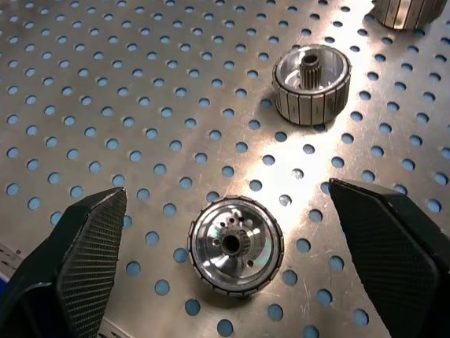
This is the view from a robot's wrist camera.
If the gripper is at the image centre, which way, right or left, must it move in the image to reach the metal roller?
Right

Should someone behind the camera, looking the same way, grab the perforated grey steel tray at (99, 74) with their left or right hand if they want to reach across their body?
Right

